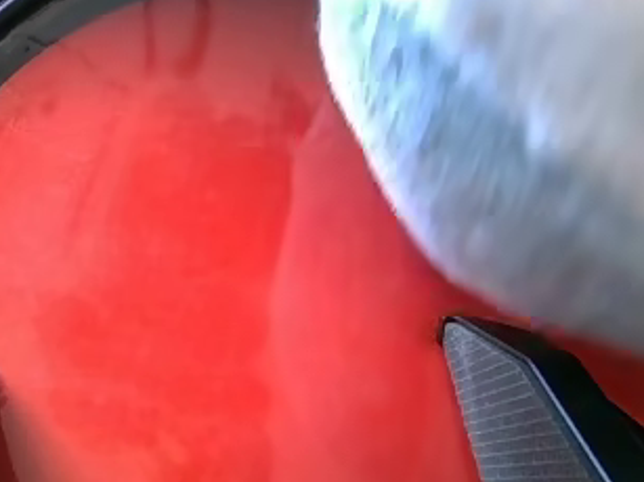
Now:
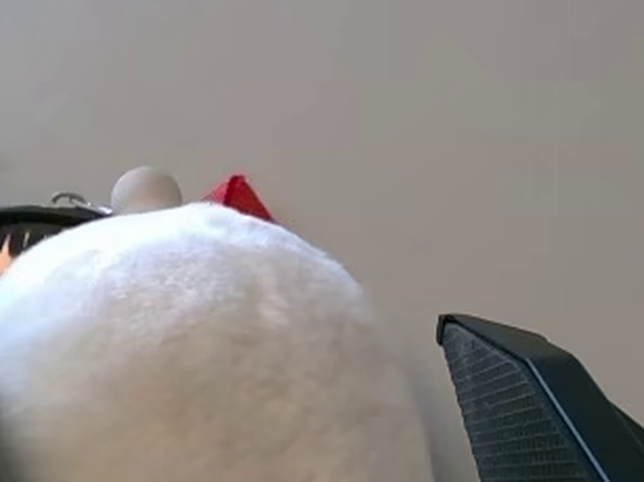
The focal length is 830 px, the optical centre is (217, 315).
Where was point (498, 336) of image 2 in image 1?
on the gripper
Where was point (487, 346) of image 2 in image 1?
on the gripper
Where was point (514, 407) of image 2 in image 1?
on the gripper
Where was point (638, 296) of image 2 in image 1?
out of view
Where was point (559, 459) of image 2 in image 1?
on the gripper
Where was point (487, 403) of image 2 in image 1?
on the gripper
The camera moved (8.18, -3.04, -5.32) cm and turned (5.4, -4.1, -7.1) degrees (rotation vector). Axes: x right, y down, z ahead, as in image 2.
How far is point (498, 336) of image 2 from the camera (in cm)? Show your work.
Match in image 1: it moves with the camera, so can't triangulate
Depth by eye ≈ 11.8 cm
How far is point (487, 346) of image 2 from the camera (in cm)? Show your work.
Match in image 1: it moves with the camera, so can't triangulate
Depth by eye ≈ 11.7 cm
